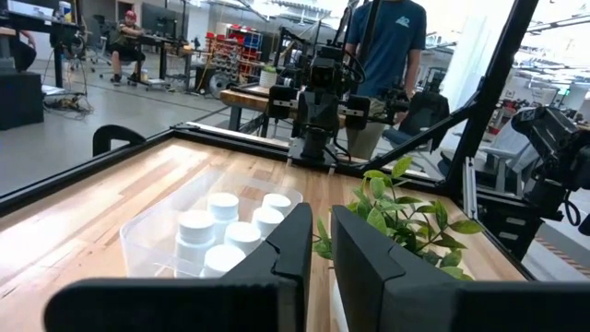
the bottle seen at [195, 235] separation from fingertips ... 23 cm
